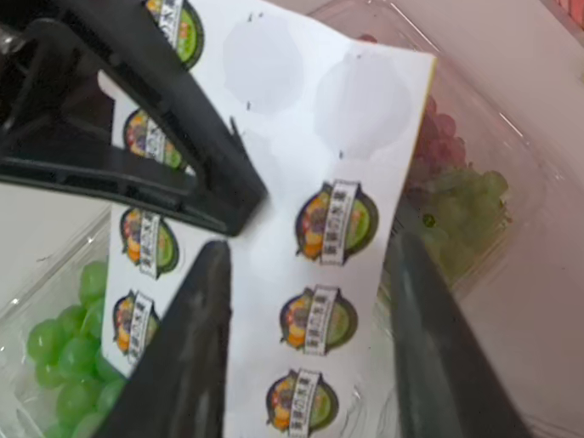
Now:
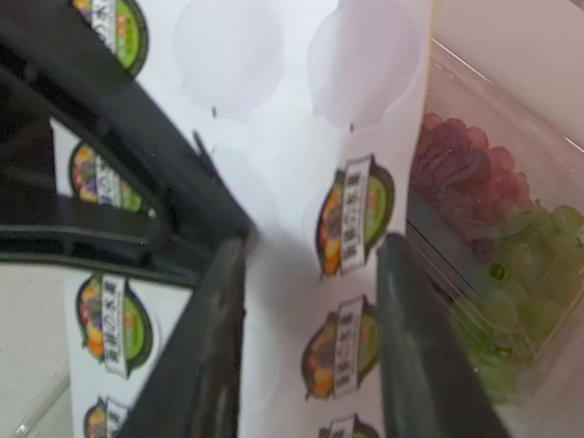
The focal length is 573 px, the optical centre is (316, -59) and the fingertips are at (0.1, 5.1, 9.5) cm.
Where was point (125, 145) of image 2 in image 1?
[178, 121]
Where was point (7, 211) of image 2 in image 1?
[76, 155]
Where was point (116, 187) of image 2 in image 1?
[161, 148]
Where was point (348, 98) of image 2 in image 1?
[343, 130]
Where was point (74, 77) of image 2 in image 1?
[147, 67]
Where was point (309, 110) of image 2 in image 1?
[312, 128]
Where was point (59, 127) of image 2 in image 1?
[126, 99]
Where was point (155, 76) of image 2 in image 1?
[205, 72]
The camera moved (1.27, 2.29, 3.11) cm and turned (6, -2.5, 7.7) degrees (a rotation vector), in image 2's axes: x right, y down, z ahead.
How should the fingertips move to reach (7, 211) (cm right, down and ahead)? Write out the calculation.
Match in image 1: (76, 155)
Lens distortion: small
Corrected for the turn = (76, 155) rotated by (-6, 2.5, -7.7) degrees = (130, 252)
Disparity in x = 130 − 7 = 123 px
Pixels from centre = 130 − 316 = -186 px
Depth = (focal length × move right − pixels from centre × move ahead) ÷ disparity = (573 × 1.27 − (-186) × 3.11) ÷ 123 = (727.71 − (-578.46)) ÷ 123 = 1306.17 ÷ 123 = 10.6 cm
Right of the camera ≈ -5.7 cm
Down from the camera ≈ 4.7 cm
From the fingertips = (right, down, depth) − fingertips = (-5.7, 4.7, 10.6) − (0.1, 5.1, 9.5) = (-5.8, -0.4, 1.1) cm
Would the fingertips close on that exact spot? no
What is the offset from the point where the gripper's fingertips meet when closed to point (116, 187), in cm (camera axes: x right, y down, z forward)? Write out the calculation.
Match in image 1: (161, 148)
Lens distortion: small
Corrected for the turn = (161, 148) rotated by (-6, 2.5, -7.7) degrees = (215, 234)
Disparity in x = 215 − 116 = 99 px
Pixels from centre = 215 − 316 = -101 px
Depth = (focal length × move right − pixels from centre × move ahead) ÷ disparity = (573 × 1.27 − (-101) × 3.11) ÷ 99 = (727.71 − (-314.11)) ÷ 99 = 1041.82 ÷ 99 = 10.5 cm
Right of the camera ≈ -3.6 cm
Down from the camera ≈ 4.2 cm
From the fingertips = (right, down, depth) − fingertips = (-3.6, 4.2, 10.5) − (0.1, 5.1, 9.5) = (-3.7, -0.9, 1.0) cm
Would the fingertips close on that exact spot? maybe
